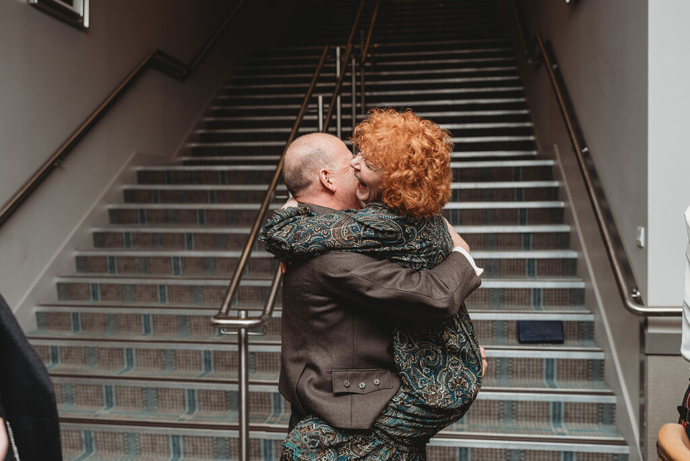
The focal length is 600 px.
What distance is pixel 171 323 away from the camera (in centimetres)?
359

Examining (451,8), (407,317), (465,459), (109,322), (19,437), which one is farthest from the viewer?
(451,8)

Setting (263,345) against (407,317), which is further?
(263,345)

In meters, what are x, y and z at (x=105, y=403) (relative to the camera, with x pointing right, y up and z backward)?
(-1.29, -0.93, -3.23)

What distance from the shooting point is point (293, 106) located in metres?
6.09

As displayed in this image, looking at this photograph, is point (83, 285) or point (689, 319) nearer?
point (689, 319)

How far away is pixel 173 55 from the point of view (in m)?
5.57

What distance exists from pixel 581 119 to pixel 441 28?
182 inches

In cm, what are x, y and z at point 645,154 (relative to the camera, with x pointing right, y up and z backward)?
(119, 30, -238)

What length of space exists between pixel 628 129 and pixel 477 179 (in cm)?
207

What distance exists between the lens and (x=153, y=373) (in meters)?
3.30

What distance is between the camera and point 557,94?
3.67m

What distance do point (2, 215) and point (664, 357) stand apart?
330 centimetres

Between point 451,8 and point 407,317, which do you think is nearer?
point 407,317

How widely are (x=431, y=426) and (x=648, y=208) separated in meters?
1.64

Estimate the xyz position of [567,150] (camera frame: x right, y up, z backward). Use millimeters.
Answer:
(1481, 535, -3990)

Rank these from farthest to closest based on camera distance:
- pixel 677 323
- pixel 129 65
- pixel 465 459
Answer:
pixel 129 65
pixel 465 459
pixel 677 323

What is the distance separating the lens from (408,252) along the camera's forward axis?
44.3 inches

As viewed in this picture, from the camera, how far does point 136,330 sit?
11.9 feet

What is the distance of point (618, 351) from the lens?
2859 millimetres

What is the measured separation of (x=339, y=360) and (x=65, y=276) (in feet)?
11.1

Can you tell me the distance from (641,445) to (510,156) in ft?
9.35

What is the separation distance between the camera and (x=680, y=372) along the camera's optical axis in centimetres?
238
